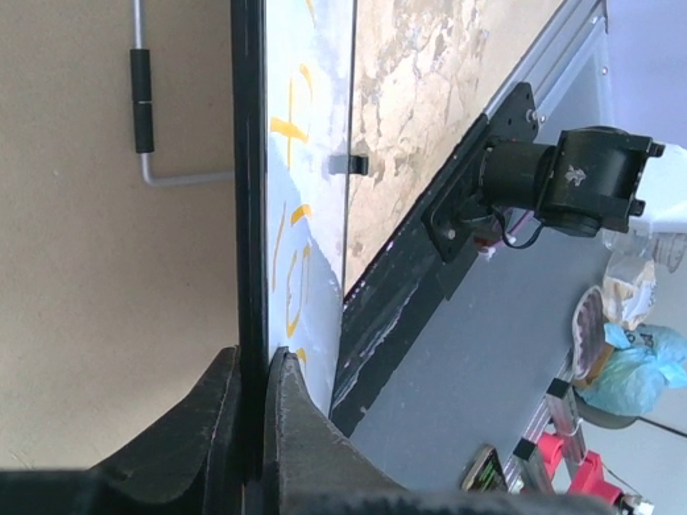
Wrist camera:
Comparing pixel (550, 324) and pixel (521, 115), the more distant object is pixel (550, 324).
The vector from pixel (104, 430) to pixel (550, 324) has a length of 674 millimetres.
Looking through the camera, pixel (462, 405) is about 681 millimetres away.
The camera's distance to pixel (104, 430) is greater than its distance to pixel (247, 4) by 229 millimetres.
